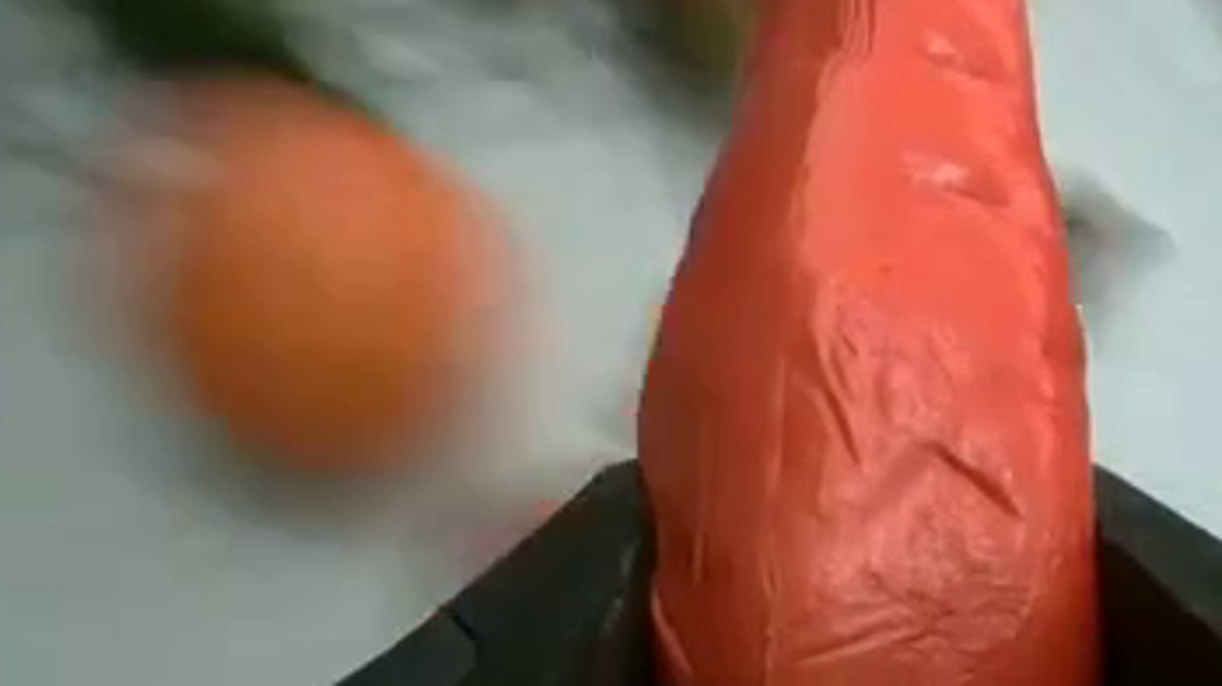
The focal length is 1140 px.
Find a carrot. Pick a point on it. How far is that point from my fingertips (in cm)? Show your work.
Where the fingertips would meet: at (855, 519), depth ≈ 10.9 cm
Carrot: at (859, 407), depth ≈ 8.8 cm
Forward = object depth - fingertip depth = 8.8 - 10.9 = -2.1 cm
Right of the fingertips ≈ -0.2 cm
Down from the fingertips ≈ -1.2 cm
Total distance = √(forward² + right² + down²) = √((-2.1)² + (-0.2)² + (-1.2)²) = 2.4 cm
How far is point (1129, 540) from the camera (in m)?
0.086
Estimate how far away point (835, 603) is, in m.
0.082
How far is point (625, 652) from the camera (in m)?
0.084
